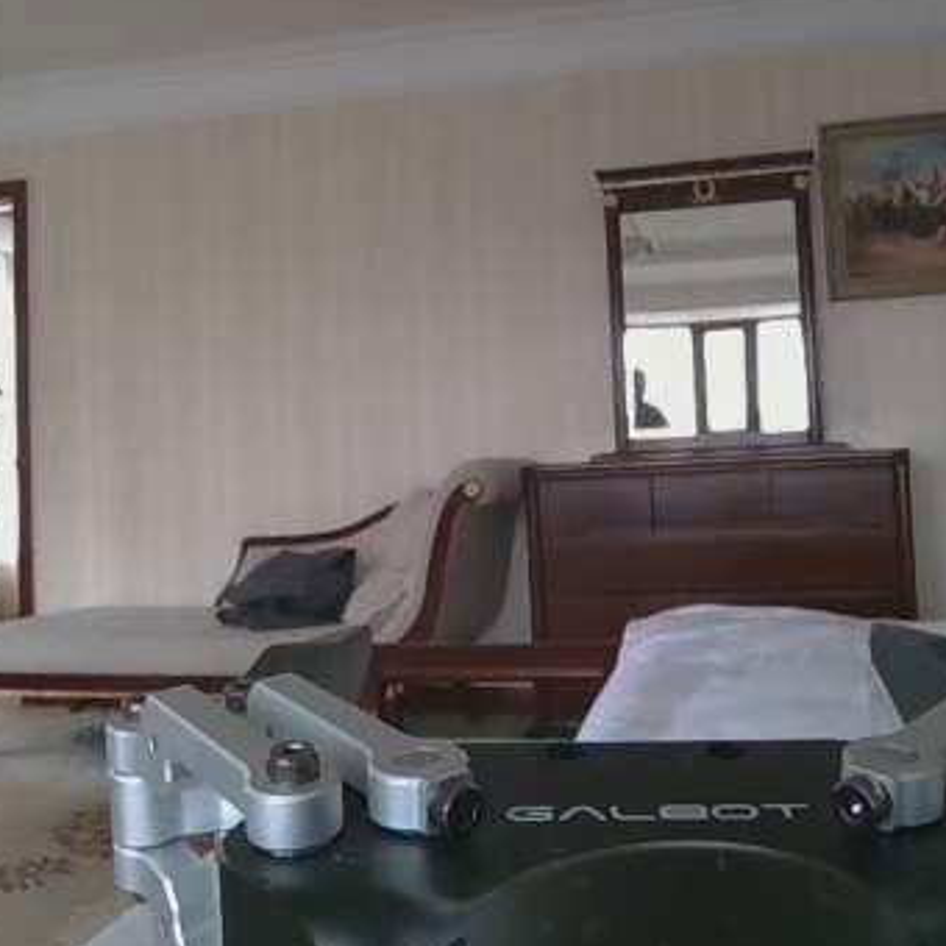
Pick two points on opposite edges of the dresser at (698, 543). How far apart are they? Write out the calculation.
Real span ≈ 114.1 cm
Opposite edges: (531, 553), (911, 531)
Span in pixels = √((911 - 531)² + (553 - 531)²) = 381 px
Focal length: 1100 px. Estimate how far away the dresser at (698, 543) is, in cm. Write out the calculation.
Depth = focal length · real span / span in pixels = 1100 · 114.1 / 381 = 329.4 cm
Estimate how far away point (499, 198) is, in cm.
398.2
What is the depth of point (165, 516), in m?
4.196
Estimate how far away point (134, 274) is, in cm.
426.9
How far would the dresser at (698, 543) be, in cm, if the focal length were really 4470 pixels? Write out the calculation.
Depth = focal length · real span / span in pixels = 4470 · 114.1 / 381 = 1338.7 cm
